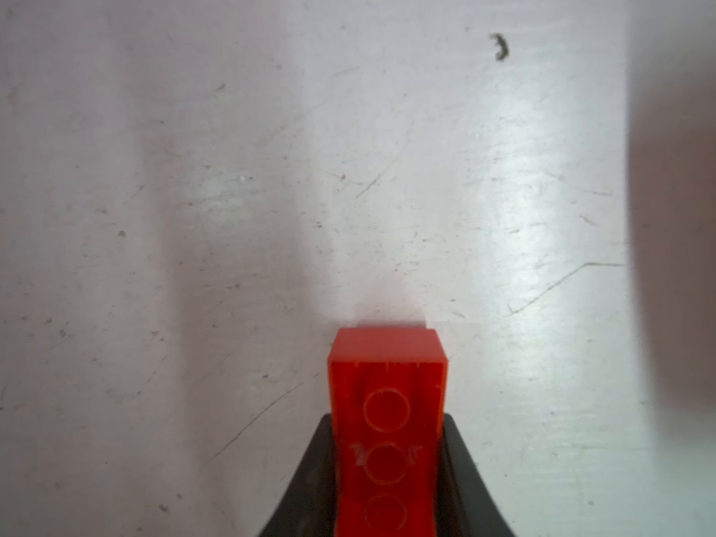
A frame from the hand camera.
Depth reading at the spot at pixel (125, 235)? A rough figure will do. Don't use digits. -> four inches
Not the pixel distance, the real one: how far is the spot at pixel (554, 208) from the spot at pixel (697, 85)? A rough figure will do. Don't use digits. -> two inches
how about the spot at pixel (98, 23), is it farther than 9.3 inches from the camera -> nope
